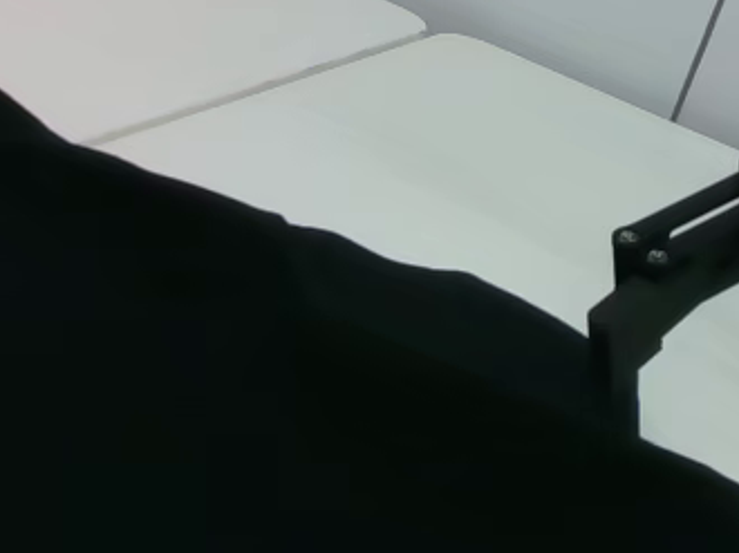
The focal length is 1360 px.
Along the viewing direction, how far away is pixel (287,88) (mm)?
Maybe 706 mm.
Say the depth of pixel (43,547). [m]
Maybe 0.35 m.
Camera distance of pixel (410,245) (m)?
Around 0.58 m.
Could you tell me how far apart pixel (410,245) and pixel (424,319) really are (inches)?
4 in or so.
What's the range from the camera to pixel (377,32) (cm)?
The depth is 83 cm.
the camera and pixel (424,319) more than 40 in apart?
No
